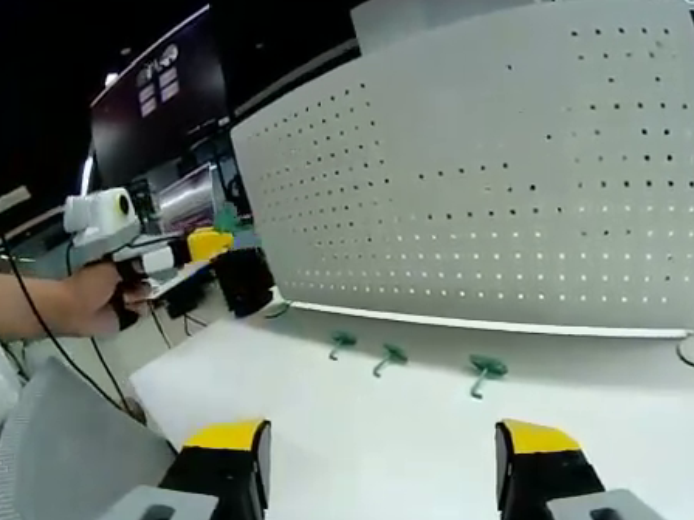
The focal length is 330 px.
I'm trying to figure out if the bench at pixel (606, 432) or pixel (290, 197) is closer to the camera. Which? Closer: the bench at pixel (606, 432)
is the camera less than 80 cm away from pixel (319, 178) yes
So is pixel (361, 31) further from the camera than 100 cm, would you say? yes
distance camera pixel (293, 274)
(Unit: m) 0.612 m from the camera.
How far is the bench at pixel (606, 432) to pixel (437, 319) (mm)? Just about 281 mm.
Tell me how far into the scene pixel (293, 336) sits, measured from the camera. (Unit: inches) Estimated at 20.7 in.
